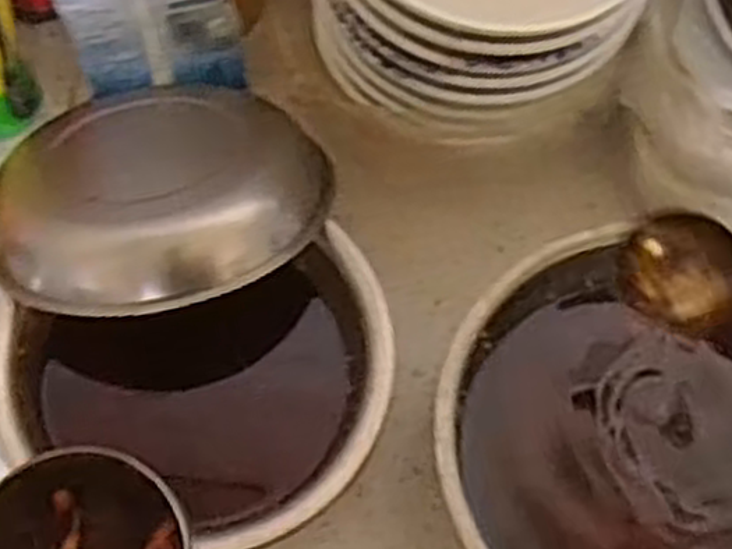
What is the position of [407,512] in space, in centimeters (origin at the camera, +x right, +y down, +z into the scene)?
(2.6, 15.0, 68.0)

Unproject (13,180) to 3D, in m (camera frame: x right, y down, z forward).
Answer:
(-0.221, -0.059, 0.652)

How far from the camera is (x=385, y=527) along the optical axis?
669 mm

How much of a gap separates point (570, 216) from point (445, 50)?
20.9 centimetres

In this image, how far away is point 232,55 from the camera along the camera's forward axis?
73.9 cm

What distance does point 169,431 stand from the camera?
0.73 meters

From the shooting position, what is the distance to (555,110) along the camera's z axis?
0.67 metres

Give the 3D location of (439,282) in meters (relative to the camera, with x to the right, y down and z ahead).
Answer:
(0.051, 0.005, 0.742)

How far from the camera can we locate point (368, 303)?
2.086 ft

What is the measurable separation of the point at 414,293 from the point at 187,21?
242 millimetres

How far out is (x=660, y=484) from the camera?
25.57 inches

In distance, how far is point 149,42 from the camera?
0.72 m

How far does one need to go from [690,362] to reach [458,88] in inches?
8.76

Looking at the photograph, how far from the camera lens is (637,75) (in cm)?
67.7

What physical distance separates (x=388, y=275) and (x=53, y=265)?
0.23 m

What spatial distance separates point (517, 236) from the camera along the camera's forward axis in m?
0.77

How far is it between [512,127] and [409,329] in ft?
0.52
